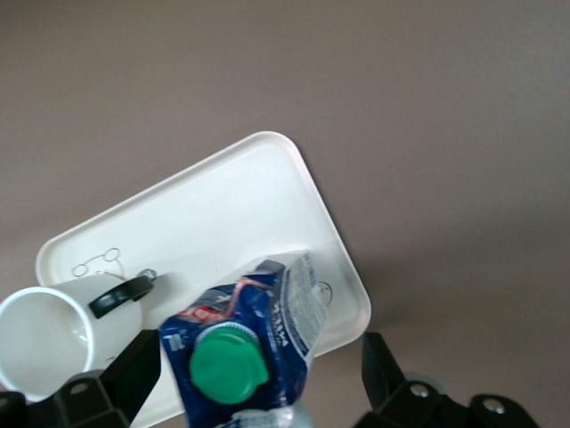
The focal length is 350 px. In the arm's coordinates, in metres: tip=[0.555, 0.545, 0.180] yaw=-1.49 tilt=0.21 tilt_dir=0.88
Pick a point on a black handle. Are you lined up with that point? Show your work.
Black handle: at (135, 289)
Going straight down, the gripper lands at: (264, 340)
Error right in the picture ≈ -0.146 m
Error up in the picture ≈ -0.001 m
Picture right, in the arm's axes = (cos(yaw), sin(yaw)) = (cos(-1.49), sin(-1.49)) = (0.081, -0.997)
Picture up, in the arm's axes = (-sin(yaw), cos(yaw)) = (0.997, 0.081)
Move = error right · picture right + error up · picture up = -0.146 · (0.081, -0.997) + (-0.001) · (0.997, 0.081) = (-0.013, 0.145) m
New position = tip + move = (0.555, 0.545) + (-0.013, 0.145) = (0.542, 0.690) m
Distance to move = √((-0.013)² + 0.145²) = 0.146 m
Lined up (within 0.02 m)? 0.146 ≥ 0.02, so no
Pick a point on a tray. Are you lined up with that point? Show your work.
Tray: at (248, 204)
Going straight down, the gripper lands at: (264, 340)
Error right in the picture ≈ -0.054 m
Error up in the picture ≈ 0.077 m
Picture right, in the arm's axes = (cos(yaw), sin(yaw)) = (cos(-1.49), sin(-1.49)) = (0.081, -0.997)
Picture up, in the arm's axes = (-sin(yaw), cos(yaw)) = (0.997, 0.081)
Move = error right · picture right + error up · picture up = -0.054 · (0.081, -0.997) + 0.077 · (0.997, 0.081) = (0.072, 0.060) m
New position = tip + move = (0.555, 0.545) + (0.072, 0.060) = (0.627, 0.605) m
Distance to move = √(0.072² + 0.060²) = 0.094 m
Lined up (within 0.02 m)? 0.094 ≥ 0.02, so no
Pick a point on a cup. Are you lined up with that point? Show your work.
Cup: at (66, 329)
Going straight down, the gripper lands at: (264, 340)
Error right in the picture ≈ -0.251 m
Error up in the picture ≈ -0.053 m, ignoring height (the point only appears above the landing spot because of the viewpoint)
Picture right, in the arm's axes = (cos(yaw), sin(yaw)) = (cos(-1.49), sin(-1.49)) = (0.081, -0.997)
Picture up, in the arm's axes = (-sin(yaw), cos(yaw)) = (0.997, 0.081)
Move = error right · picture right + error up · picture up = -0.251 · (0.081, -0.997) + (-0.053) · (0.997, 0.081) = (-0.073, 0.246) m
New position = tip + move = (0.555, 0.545) + (-0.073, 0.246) = (0.482, 0.791) m
Distance to move = √((-0.073)² + 0.246²) = 0.257 m
Lined up (within 0.02 m)? 0.257 ≥ 0.02, so no
